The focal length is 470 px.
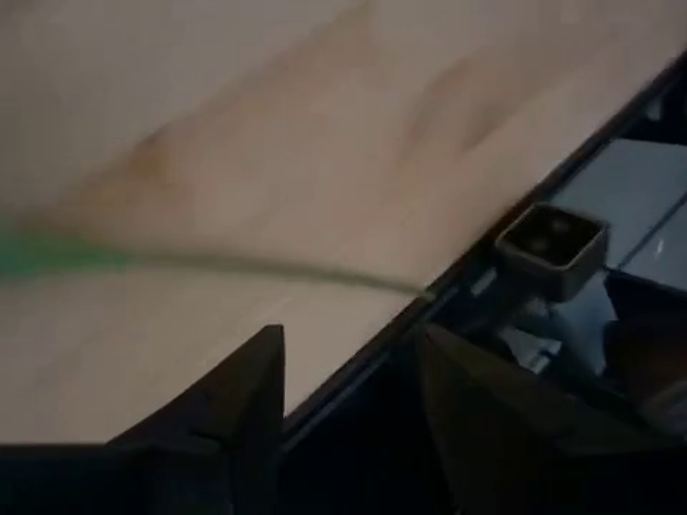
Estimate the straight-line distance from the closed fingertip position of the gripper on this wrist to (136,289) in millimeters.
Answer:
105

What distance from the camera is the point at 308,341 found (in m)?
0.238

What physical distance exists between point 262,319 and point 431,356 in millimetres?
134

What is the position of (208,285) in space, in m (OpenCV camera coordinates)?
(-0.057, 0.012, 0.192)

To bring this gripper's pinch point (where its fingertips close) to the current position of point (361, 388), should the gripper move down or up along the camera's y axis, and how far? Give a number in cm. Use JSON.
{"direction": "down", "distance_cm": 5.7}

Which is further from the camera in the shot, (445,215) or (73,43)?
(445,215)

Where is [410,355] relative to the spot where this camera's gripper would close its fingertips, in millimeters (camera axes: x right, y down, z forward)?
(38, 40, 177)

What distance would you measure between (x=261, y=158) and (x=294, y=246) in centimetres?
4.5

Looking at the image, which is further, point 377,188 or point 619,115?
point 619,115

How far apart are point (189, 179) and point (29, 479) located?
0.151m

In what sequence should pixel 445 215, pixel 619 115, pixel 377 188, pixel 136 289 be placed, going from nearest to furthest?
1. pixel 136 289
2. pixel 377 188
3. pixel 445 215
4. pixel 619 115

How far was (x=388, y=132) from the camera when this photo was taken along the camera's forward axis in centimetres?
22.5

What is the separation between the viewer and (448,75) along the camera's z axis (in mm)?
238

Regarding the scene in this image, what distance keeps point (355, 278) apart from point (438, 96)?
10.2cm

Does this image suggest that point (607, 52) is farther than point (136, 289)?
Yes

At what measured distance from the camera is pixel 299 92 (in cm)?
19.0

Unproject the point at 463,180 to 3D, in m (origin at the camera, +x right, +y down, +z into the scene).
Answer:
(0.068, -0.044, 0.271)

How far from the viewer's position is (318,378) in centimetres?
25.1

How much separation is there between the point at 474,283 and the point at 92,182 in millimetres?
222

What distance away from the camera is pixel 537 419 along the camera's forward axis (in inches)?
2.51

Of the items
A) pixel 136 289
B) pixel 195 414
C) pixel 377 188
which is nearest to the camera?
pixel 195 414

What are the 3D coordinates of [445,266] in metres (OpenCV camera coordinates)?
(0.062, 0.006, 0.288)

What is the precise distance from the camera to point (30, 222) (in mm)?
145

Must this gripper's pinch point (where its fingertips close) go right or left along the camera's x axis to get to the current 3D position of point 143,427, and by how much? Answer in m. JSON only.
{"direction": "left", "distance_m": 0.028}

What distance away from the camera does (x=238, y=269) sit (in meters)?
0.199

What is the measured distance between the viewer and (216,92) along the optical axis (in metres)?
0.169

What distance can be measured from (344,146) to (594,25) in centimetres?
20.2
